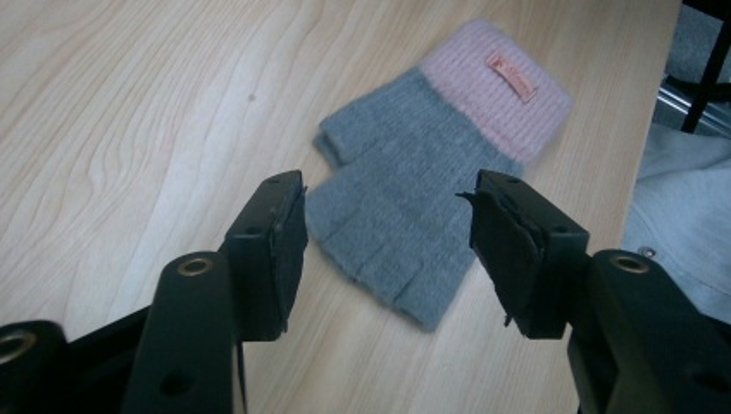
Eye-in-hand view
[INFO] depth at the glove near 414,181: 8.3 inches
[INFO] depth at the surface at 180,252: 7.3 inches
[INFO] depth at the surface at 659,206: 9.5 inches
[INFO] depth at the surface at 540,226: 3.1 inches
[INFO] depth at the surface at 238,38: 8.9 inches
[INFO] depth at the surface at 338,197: 7.9 inches
